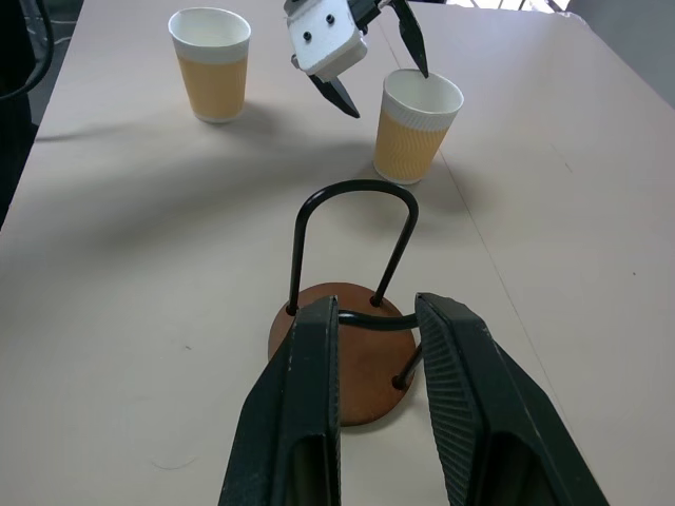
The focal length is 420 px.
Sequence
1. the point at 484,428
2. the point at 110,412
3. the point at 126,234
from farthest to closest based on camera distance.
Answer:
the point at 126,234 → the point at 110,412 → the point at 484,428

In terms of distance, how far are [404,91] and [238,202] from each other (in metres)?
0.187

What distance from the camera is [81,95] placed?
438 millimetres

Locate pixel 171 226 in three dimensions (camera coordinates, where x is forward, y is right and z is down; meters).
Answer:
(0.352, -0.137, -0.024)

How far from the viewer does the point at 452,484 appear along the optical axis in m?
0.077

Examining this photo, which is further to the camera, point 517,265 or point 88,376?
point 517,265

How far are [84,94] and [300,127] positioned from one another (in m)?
0.232

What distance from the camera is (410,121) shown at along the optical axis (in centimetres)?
35.7

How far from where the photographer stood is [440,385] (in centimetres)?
8.1

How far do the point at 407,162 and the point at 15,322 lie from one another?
33.9 centimetres

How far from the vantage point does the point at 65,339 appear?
28.2cm

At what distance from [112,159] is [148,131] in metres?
0.051

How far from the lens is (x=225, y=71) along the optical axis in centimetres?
39.6

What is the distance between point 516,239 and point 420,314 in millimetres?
339

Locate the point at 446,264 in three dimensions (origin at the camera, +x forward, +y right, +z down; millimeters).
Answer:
(364, 99, 9)

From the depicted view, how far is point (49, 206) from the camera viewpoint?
349mm

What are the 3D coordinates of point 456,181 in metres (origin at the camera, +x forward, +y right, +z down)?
(0.435, 0.129, -0.075)

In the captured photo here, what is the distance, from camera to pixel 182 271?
0.327m

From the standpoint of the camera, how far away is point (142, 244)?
33.8 centimetres

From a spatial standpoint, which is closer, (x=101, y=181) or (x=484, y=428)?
(x=484, y=428)

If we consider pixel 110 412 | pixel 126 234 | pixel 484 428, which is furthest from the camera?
pixel 126 234

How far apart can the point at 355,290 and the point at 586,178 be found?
1.091 feet

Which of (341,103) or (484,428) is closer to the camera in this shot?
(484,428)
